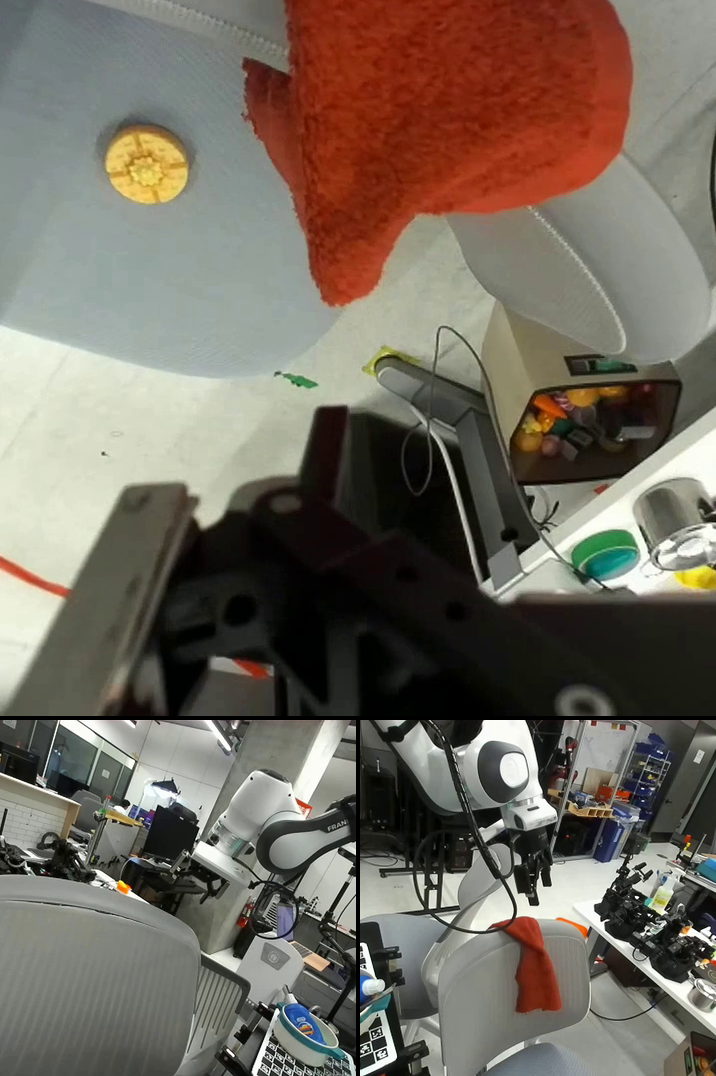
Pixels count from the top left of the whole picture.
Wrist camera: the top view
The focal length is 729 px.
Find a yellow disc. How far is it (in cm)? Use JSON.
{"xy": [146, 164], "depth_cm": 66.4}
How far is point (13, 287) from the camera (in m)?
0.747
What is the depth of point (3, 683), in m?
2.175
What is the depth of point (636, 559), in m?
0.950
